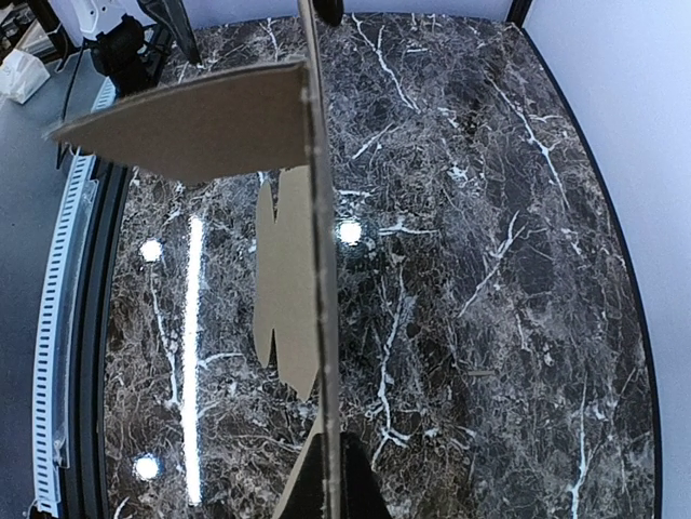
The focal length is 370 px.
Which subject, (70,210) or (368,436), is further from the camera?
(70,210)

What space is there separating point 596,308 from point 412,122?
360mm

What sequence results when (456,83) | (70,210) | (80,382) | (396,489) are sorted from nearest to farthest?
(396,489), (80,382), (70,210), (456,83)

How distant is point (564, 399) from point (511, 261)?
0.183 m

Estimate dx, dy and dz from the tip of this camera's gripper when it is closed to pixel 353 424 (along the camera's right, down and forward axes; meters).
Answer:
(0.019, 0.119, 0.267)

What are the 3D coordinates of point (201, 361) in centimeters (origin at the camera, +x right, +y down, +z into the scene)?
(-14.9, 11.2, 38.4)

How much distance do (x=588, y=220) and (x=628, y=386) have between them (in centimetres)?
23.8

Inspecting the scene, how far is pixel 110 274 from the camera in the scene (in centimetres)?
42.1

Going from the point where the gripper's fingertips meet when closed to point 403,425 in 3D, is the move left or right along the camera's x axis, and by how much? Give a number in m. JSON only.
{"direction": "right", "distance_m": 0.071}

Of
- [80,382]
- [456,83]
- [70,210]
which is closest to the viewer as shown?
[80,382]

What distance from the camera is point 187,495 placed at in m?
0.329

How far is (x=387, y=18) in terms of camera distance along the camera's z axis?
59.9 cm

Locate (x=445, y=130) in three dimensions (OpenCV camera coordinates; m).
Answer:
(0.158, -0.186, 0.494)

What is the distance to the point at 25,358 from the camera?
0.374 m

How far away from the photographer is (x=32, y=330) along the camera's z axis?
38.8 centimetres

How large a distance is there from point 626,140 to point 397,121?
357 mm

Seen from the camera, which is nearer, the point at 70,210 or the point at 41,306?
the point at 41,306

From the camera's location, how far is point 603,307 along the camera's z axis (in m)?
0.397

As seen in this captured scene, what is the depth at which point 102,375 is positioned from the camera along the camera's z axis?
375mm

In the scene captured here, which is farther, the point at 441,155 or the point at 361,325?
the point at 441,155

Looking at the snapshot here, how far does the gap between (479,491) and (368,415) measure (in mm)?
155

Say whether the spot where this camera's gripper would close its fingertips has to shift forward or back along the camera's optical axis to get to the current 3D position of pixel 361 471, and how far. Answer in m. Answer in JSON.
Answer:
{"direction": "back", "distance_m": 0.021}

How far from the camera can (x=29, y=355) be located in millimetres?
376

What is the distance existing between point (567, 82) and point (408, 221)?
44.2 centimetres

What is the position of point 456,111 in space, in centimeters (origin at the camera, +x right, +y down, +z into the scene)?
(18.2, -22.3, 50.8)

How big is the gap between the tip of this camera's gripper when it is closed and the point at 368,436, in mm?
295

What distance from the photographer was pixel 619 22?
14.34 inches
